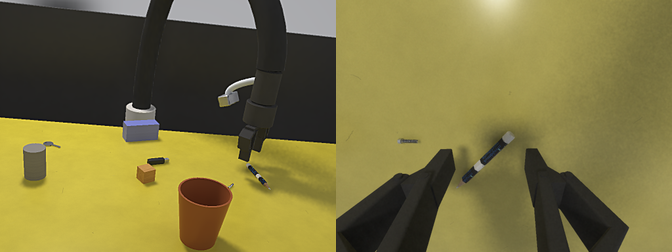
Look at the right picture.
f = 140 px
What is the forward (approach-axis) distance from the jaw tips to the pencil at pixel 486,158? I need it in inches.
1.2 inches more.
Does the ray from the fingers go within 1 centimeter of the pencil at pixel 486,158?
no
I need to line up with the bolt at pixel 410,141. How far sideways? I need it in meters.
It's 0.090 meters to the left.
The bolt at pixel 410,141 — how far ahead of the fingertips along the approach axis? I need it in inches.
1.5 inches more.
